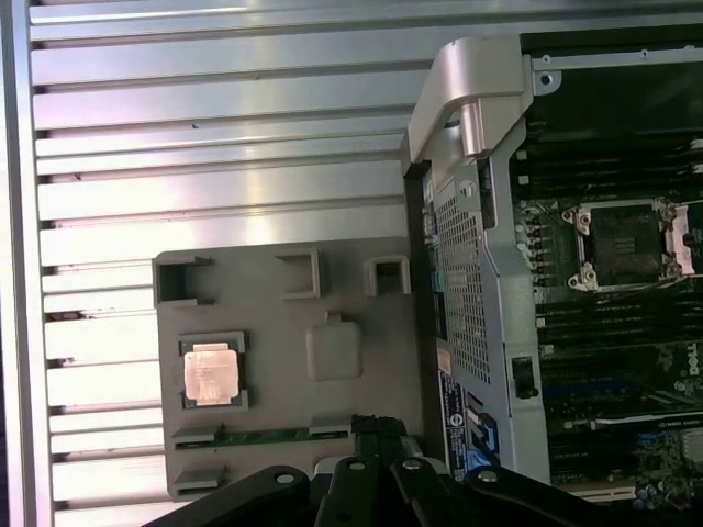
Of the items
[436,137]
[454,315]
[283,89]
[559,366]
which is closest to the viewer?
[436,137]

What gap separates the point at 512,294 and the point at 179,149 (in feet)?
1.005

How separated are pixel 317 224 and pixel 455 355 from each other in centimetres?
15.9

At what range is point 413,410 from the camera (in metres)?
0.365

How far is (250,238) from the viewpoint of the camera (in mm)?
374

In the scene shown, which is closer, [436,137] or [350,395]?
[436,137]

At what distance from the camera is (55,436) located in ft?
1.197

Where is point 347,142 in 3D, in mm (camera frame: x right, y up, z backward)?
(-3, 111, -380)

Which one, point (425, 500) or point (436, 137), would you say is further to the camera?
point (436, 137)

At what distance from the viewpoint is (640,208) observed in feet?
1.188

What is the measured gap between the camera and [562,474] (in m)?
0.354

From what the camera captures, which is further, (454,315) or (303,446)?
(303,446)

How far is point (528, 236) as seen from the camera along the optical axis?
14.20 inches

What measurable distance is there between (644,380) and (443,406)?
6.71 inches

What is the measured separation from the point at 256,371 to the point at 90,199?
0.680 ft

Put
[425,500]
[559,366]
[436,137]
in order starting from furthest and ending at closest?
1. [559,366]
2. [436,137]
3. [425,500]

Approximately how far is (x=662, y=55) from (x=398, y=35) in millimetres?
228

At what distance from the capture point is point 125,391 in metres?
0.367

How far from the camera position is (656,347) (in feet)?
1.180

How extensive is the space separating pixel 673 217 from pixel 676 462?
0.669 feet

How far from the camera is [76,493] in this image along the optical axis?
0.364 metres

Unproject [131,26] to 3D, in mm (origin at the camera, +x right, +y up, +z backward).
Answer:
(-195, 215, -381)

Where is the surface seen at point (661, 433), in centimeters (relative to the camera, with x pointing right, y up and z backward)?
(25.3, -13.4, -35.0)
